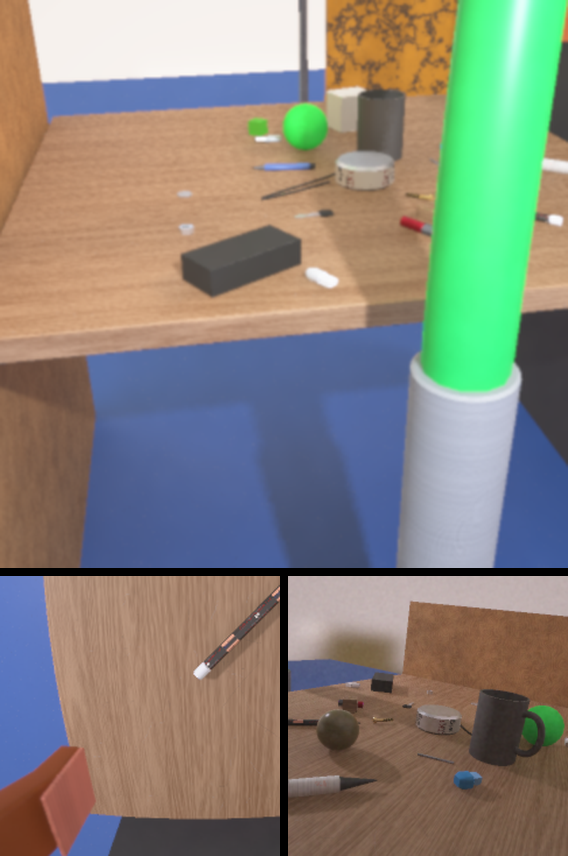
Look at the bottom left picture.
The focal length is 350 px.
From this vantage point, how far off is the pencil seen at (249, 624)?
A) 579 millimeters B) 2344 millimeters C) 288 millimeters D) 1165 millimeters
C)
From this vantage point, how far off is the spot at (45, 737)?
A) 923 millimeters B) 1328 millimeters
B)
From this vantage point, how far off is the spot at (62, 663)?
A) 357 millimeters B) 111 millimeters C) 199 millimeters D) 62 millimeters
A)
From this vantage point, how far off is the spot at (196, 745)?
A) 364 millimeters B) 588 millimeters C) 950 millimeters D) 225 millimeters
A)
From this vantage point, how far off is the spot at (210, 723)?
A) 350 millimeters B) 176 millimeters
A)
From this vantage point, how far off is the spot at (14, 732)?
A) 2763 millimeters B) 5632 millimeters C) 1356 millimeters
C)
